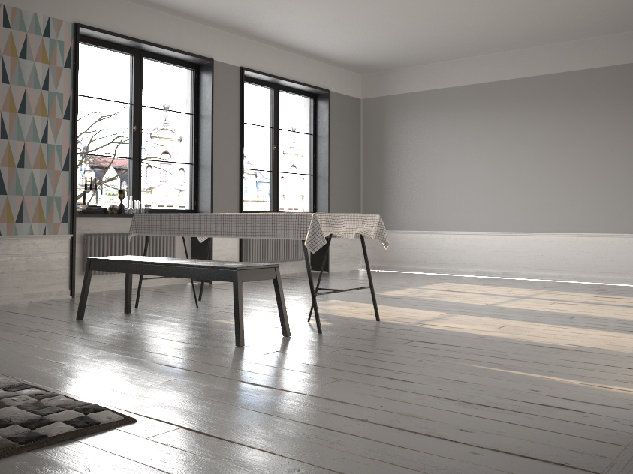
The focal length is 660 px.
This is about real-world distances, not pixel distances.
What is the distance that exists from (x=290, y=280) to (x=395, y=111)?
3230 mm

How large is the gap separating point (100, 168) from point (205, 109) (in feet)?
121

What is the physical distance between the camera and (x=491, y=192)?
8.96 metres

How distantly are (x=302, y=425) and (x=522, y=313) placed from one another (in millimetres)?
3445

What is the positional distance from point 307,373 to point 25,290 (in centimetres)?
369

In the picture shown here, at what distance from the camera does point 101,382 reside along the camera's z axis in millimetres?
3011

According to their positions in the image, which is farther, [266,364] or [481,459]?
[266,364]

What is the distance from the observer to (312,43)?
8321 mm

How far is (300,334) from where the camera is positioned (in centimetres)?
432

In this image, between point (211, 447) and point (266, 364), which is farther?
point (266, 364)

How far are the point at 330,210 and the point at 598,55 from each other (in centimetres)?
401

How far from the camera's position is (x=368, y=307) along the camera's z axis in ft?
18.6

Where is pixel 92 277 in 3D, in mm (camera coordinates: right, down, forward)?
(-2292, 411, 6779)

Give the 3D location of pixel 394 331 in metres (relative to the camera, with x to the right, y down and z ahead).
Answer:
(0.52, 0.63, 4.47)

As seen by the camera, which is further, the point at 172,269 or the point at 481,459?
the point at 172,269

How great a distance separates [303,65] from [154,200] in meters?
38.3

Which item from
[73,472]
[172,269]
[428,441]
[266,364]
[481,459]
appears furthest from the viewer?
[172,269]

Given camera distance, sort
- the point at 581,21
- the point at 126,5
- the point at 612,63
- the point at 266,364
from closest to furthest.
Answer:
the point at 266,364
the point at 126,5
the point at 581,21
the point at 612,63

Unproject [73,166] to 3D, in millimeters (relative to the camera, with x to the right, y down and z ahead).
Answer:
(-2309, -672, 6211)

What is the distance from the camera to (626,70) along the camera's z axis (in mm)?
7912

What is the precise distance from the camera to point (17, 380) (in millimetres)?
3036

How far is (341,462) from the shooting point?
2.06 metres

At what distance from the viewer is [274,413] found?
2.57 meters
